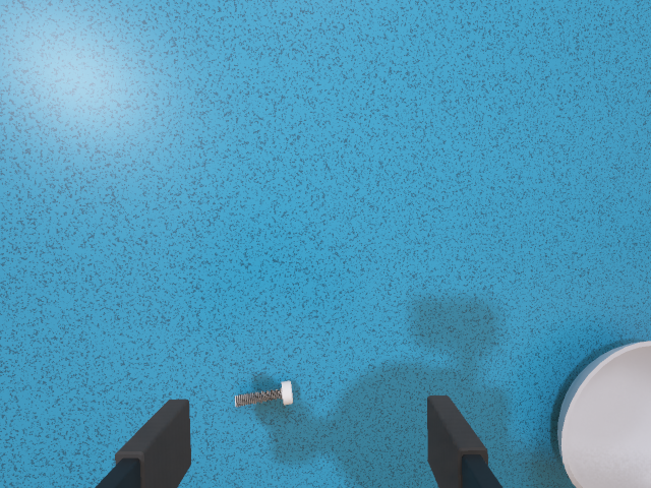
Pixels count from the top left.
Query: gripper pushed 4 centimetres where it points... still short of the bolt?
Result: yes
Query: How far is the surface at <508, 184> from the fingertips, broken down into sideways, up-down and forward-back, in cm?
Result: right 10.8 centimetres / up 9.8 centimetres / forward 7.9 centimetres
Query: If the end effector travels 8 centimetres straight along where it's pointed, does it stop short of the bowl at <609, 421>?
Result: yes
